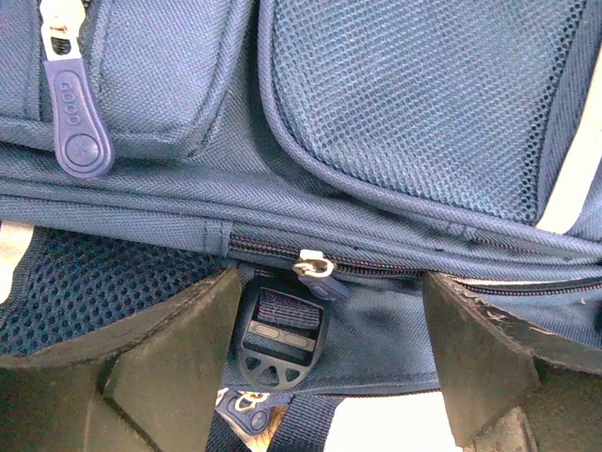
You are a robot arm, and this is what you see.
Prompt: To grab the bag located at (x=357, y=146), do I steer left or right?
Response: right

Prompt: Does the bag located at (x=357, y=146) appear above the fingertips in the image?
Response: yes

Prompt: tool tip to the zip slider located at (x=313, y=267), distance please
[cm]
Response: 1.3 cm

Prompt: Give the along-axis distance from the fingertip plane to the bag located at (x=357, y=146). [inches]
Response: 0.6 in

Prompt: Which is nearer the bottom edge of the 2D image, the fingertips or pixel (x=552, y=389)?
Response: pixel (x=552, y=389)

